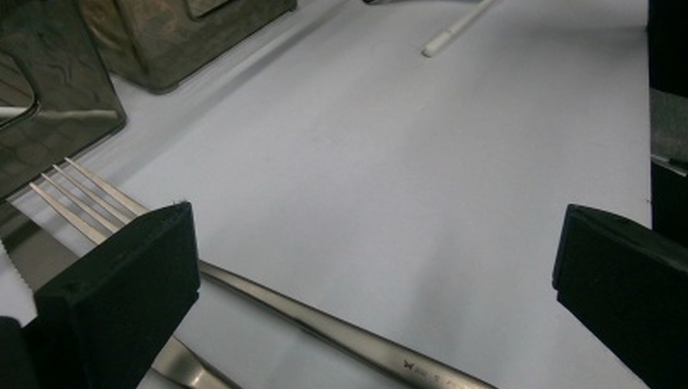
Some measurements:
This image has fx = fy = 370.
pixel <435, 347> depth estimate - 14 centimeters.
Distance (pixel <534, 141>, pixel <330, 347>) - 17 centimeters.
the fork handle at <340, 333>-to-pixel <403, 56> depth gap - 13 centimeters.
